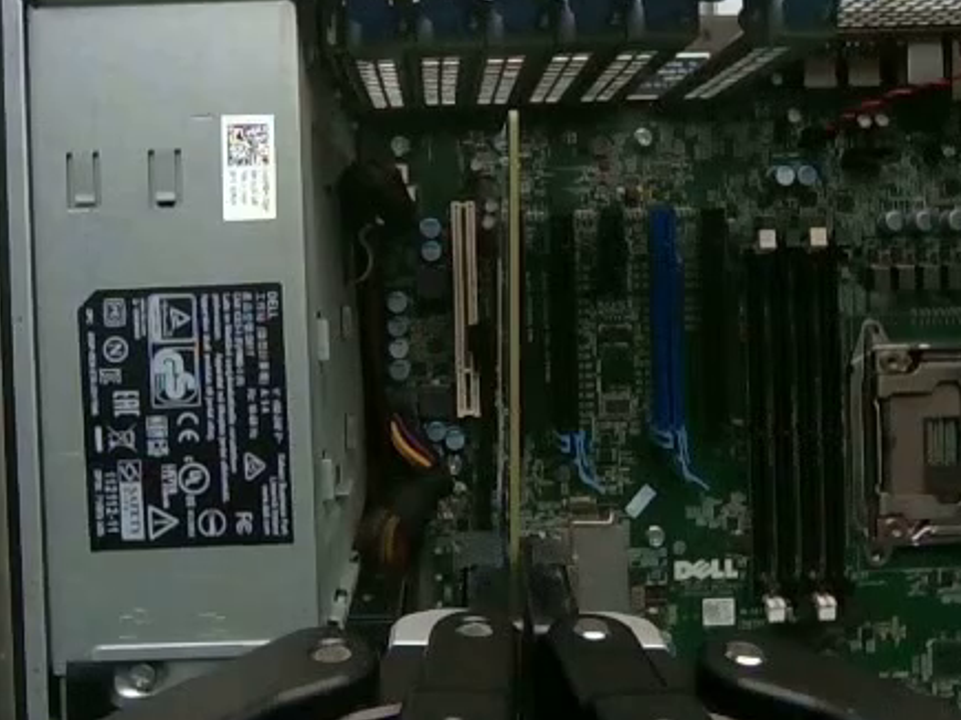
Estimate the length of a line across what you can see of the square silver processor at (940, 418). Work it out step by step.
Real span ~ 8.2 cm
Endpoints: (938, 347), (946, 543)
Apparent span = sqrt((946 - 938)**2 + (543 - 347)**2) = 196 px
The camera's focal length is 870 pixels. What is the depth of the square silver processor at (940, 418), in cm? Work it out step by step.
Depth = focal length * real span / apparent span = 870 * 8.2 / 196 = 36.4 cm
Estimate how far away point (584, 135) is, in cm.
36.0
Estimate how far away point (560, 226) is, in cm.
35.7
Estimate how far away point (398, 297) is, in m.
0.353
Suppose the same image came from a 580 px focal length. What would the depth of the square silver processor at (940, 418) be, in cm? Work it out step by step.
Depth = focal length * real span / apparent span = 580 * 8.2 / 196 = 24.3 cm
